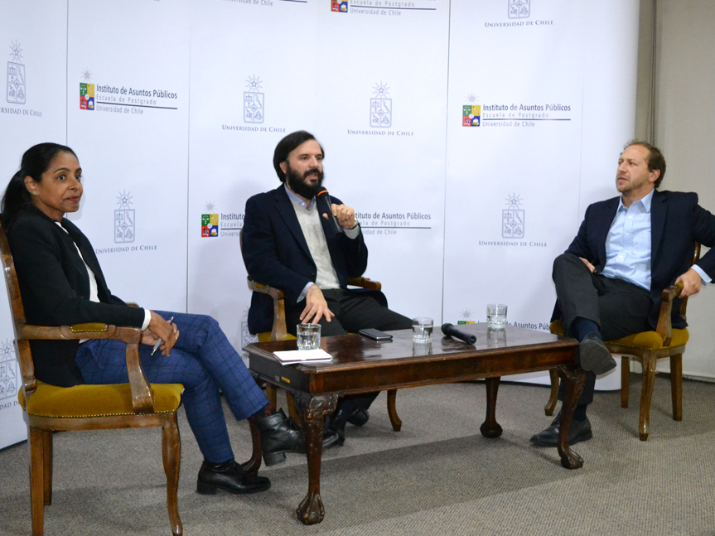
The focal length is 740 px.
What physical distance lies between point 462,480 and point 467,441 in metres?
0.52

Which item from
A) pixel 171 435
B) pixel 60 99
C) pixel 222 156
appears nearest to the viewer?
pixel 171 435

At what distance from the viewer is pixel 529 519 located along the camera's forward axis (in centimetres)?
269

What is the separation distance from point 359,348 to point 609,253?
1.80 metres

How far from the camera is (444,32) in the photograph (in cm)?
470

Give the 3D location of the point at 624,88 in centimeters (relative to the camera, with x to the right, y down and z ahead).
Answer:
(161, -108, 448)

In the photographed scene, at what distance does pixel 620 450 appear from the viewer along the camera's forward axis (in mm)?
3463

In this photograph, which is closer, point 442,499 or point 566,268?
point 442,499

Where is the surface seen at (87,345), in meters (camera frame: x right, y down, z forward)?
(-0.95, 0.27, 2.60)

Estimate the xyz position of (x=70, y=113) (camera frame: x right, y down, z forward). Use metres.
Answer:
(-1.43, -0.77, 3.67)

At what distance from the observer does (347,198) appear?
4.73m

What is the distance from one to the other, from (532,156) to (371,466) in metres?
2.37

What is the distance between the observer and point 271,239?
370cm

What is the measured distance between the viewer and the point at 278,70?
178 inches

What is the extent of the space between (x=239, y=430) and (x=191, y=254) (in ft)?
3.76

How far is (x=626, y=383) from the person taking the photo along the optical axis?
13.9 ft

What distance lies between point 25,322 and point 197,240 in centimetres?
193

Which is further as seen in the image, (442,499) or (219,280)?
(219,280)

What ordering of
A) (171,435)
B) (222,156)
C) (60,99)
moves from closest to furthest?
(171,435) → (60,99) → (222,156)

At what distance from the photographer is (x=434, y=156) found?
476 cm

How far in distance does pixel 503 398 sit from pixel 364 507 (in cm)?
183

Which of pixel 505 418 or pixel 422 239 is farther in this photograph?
pixel 422 239

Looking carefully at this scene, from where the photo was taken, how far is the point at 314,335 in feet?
9.08
